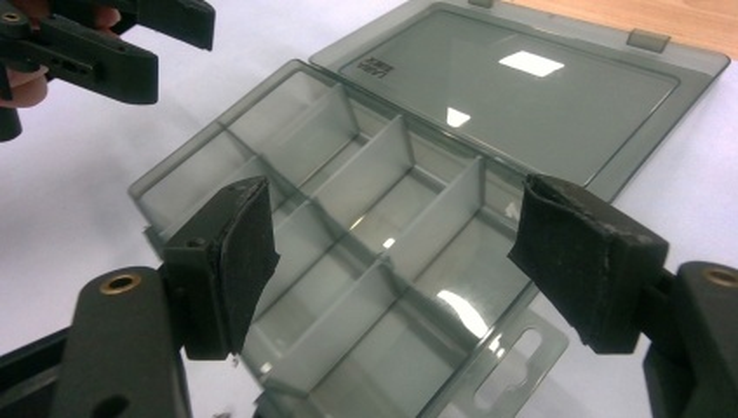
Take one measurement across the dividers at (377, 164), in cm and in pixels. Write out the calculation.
Actual size ~ 5.8 cm
Endpoints: (328, 214), (406, 136)
Size in pixels = sqrt((406 - 328)**2 + (214 - 136)**2) = 110 px
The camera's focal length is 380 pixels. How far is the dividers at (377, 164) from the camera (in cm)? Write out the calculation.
Distance = focal length * actual size / size in pixels = 380 * 5.8 / 110 = 20.0 cm
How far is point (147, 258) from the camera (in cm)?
23.8
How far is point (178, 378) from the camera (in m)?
0.051
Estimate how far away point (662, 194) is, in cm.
17.7
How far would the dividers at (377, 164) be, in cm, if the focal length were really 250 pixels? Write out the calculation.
Distance = focal length * actual size / size in pixels = 250 * 5.8 / 110 = 13.2 cm
